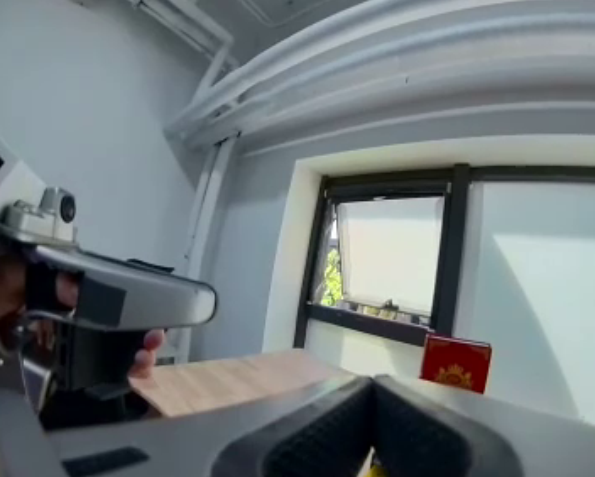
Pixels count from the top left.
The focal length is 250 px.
(1) The surface at (323,410) and the surface at (303,232): which is further from the camera?
Solution: the surface at (303,232)
(2) The surface at (311,122) — depth?
Solution: roughly 156 centimetres
(3) Does the surface at (575,261) or the surface at (367,207) sit farther from the camera?
Solution: the surface at (367,207)
(4) distance from camera to the surface at (283,161)?
Solution: roughly 168 centimetres
(5) i need the depth for the surface at (313,239)
Solution: roughly 166 centimetres
(6) how far apart the surface at (575,261) and the surface at (367,207)
Solution: roughly 121 centimetres
